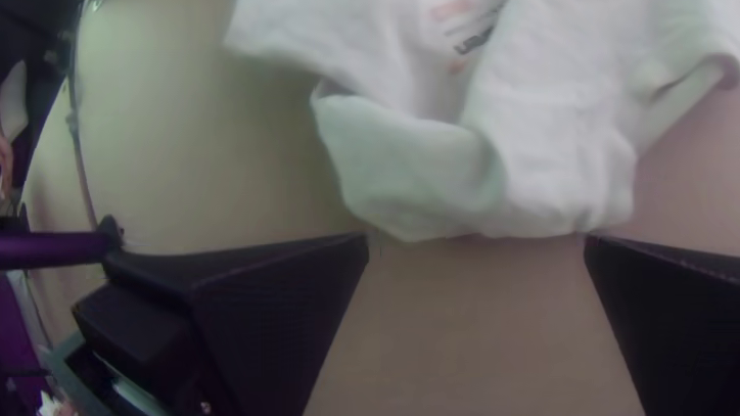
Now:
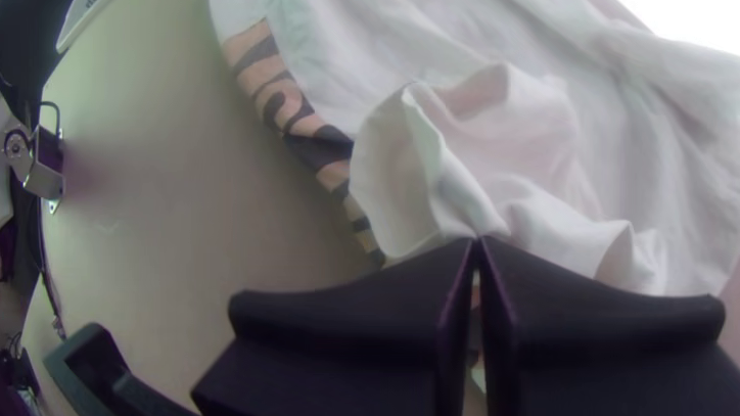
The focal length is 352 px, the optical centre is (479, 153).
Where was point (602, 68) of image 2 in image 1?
out of view
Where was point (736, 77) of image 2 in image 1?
out of view
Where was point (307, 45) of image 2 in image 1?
out of view
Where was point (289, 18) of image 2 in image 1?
out of view
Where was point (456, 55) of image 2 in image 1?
out of view
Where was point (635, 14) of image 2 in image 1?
out of view
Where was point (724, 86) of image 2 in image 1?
out of view
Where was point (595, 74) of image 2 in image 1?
out of view
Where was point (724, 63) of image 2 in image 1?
out of view
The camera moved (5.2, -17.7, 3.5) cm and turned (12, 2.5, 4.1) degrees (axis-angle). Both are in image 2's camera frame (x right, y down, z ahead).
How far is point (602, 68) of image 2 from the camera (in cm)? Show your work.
Match in image 1: out of view, so can't triangulate
Depth: about 28.2 cm
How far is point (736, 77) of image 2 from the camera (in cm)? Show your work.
Match in image 1: out of view, so can't triangulate
Depth: about 22.8 cm
